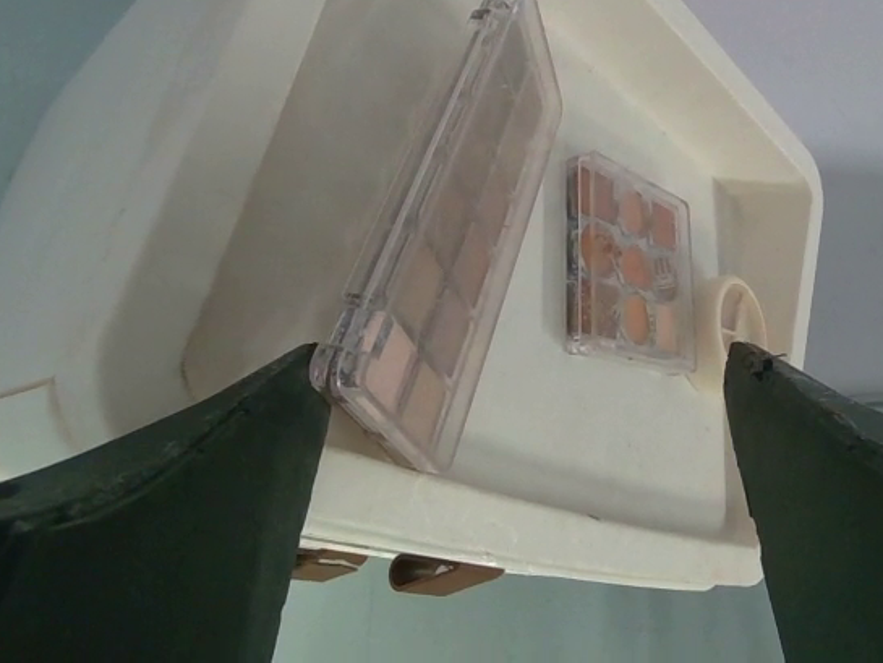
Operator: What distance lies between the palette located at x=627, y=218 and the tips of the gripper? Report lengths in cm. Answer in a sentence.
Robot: Measured from the fingertips, the palette located at x=627, y=218 is 11.3 centimeters away.
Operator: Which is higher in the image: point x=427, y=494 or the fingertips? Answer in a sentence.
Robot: In the image, the fingertips appear higher than point x=427, y=494.
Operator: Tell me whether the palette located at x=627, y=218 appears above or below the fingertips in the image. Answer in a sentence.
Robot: The palette located at x=627, y=218 appears above the fingertips in the image.
